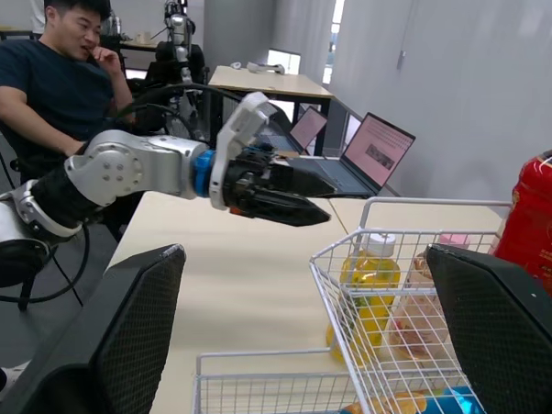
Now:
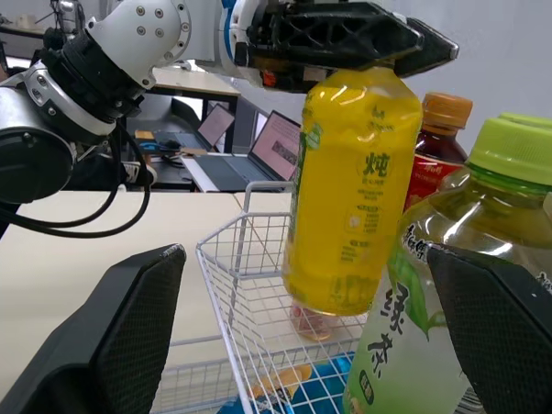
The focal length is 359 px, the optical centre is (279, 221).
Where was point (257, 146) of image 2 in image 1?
[349, 150]
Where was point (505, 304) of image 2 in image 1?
on the gripper
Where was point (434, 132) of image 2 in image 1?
out of view
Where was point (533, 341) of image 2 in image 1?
on the gripper
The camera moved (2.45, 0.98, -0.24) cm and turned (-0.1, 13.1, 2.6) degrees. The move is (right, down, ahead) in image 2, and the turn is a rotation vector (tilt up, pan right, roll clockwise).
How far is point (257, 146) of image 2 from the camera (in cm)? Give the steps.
Match in image 1: (349, 150)
Lens distortion: small
With the camera's turn undone = (349, 150) rotated by (0.1, -13.1, -2.6) degrees = (263, 149)
Parallax in x = 263 - 257 = 6 px, too small to triangulate
Depth by eye ≈ 127.5 cm
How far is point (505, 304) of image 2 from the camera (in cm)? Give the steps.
Match in image 1: it moves with the camera, so can't triangulate
Depth by eye ≈ 7.0 cm
